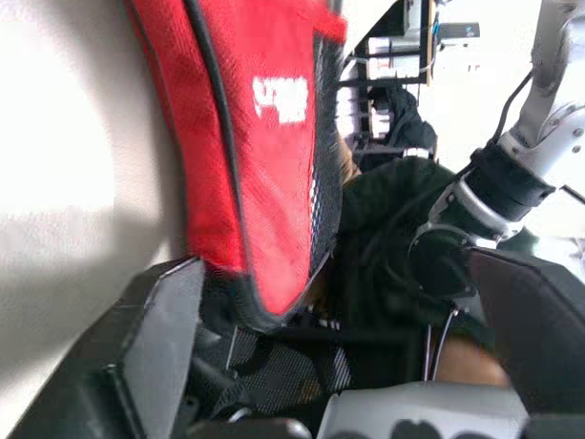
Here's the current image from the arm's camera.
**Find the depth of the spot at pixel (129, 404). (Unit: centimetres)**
The camera is 6.0 centimetres from the spot at pixel (129, 404).

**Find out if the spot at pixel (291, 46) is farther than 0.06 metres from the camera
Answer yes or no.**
Yes.

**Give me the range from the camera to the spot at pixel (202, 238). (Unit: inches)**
About 4.5 inches.

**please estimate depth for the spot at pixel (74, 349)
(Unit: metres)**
Maybe 0.061 metres.

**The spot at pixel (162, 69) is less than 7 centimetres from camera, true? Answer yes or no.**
No.

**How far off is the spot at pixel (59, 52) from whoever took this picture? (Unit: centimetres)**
8.6 centimetres, roughly.

